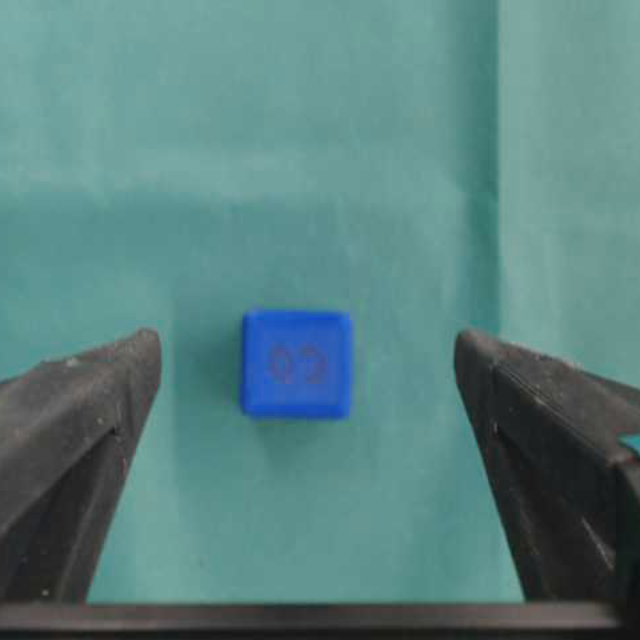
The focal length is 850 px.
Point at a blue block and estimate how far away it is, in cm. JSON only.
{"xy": [298, 364], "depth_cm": 30.0}
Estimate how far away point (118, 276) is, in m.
0.343
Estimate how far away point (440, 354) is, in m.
0.344
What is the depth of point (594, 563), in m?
0.114
